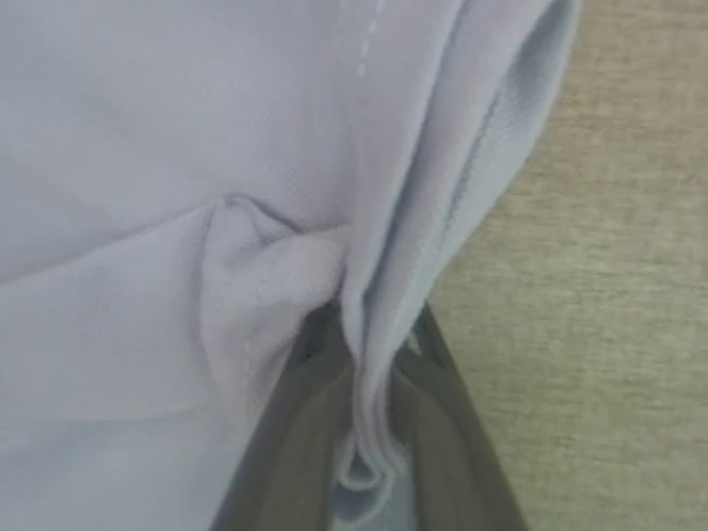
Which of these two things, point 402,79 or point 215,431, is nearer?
point 402,79

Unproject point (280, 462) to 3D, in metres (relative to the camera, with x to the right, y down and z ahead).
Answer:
(-0.009, 0.024, 0.065)

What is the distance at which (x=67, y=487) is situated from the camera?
0.431ft

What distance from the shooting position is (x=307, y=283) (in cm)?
9.1

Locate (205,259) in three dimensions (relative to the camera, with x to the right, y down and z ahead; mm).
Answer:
(-28, -1, 101)

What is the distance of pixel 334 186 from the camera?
9.6 cm

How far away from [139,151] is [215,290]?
0.101ft

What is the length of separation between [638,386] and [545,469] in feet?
0.082

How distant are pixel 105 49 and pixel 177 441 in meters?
0.084

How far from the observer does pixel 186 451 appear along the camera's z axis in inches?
4.72

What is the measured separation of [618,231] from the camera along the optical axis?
0.312 ft

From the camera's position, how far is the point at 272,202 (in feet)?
0.327

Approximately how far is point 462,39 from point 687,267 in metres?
0.059

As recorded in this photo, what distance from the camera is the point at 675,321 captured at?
99mm

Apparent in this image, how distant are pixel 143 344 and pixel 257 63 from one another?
6.1 centimetres

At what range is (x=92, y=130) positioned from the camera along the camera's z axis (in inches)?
3.96

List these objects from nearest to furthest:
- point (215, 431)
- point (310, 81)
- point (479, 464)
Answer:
point (479, 464), point (310, 81), point (215, 431)

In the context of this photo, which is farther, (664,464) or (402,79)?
(664,464)

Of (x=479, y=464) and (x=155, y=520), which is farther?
(x=155, y=520)

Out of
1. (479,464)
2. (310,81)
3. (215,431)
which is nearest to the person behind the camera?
(479,464)

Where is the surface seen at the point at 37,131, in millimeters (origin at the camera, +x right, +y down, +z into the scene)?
(-63, -27, 102)

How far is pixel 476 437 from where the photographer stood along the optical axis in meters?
0.069
